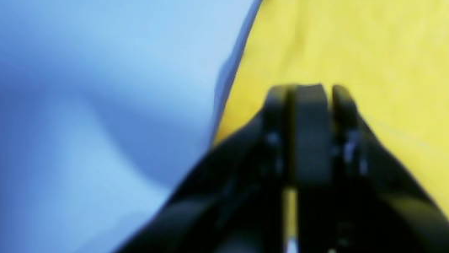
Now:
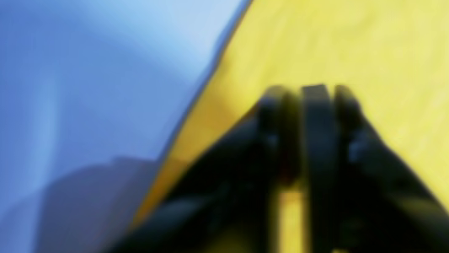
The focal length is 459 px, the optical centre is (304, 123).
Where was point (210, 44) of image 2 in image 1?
out of view
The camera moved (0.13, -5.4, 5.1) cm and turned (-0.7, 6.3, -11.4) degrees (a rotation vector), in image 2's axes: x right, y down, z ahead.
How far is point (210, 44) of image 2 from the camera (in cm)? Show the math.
In image 1: out of view, so can't triangulate
Depth ≈ 20.4 cm
